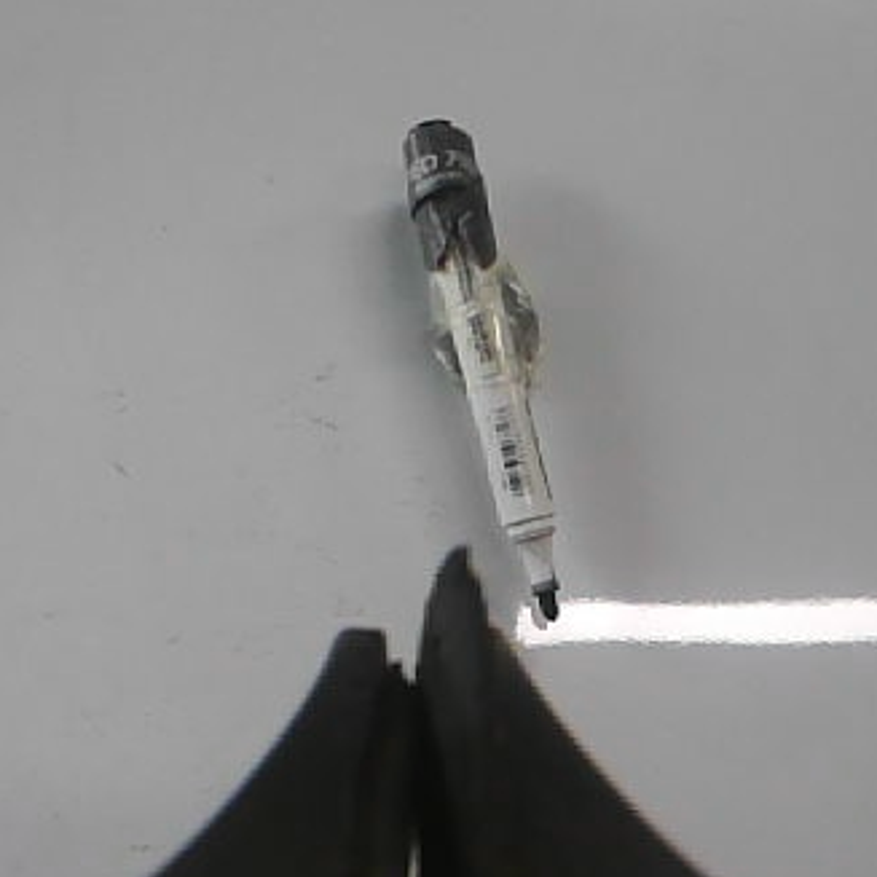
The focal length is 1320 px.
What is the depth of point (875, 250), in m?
0.377
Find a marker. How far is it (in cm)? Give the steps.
Location: (486, 320)
Edge pixels: (444, 121), (542, 618)
Apparent size = √((542 - 444)² + (618 - 121)²) = 507 px
Real size ≈ 13.5 cm
Depth = focal length · real size / apparent size = 1320 · 13.5 / 507 = 35.1 cm
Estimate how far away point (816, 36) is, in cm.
39.1
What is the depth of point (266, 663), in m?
0.351
